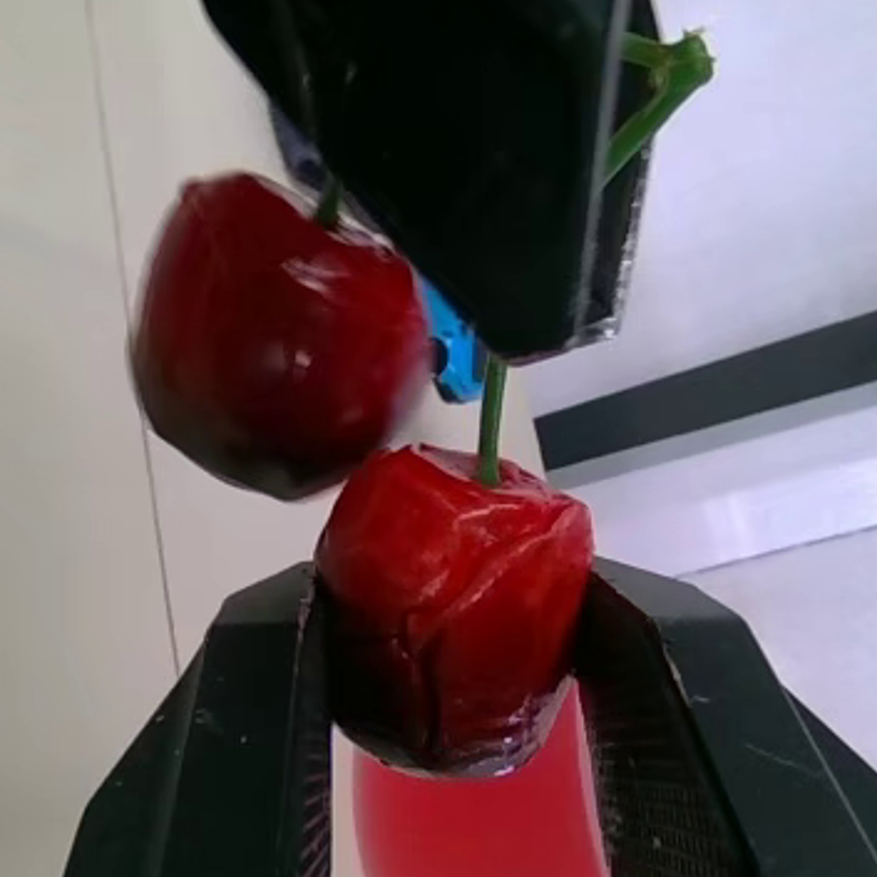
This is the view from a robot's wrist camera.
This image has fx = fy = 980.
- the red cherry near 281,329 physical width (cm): 3
